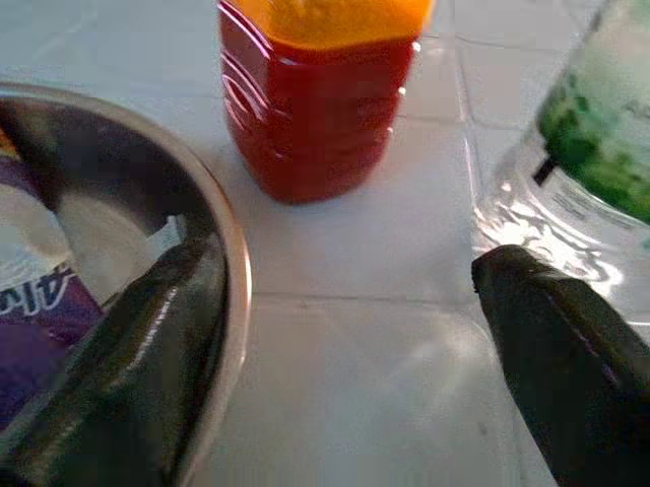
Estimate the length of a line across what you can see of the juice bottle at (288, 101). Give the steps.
True size ≈ 6.6 cm
Edges: (225, 101), (398, 101)
Size in the image = 398 - 225 = 173 px
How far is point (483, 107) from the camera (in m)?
0.232
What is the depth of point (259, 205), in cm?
16.8
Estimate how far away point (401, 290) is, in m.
0.153
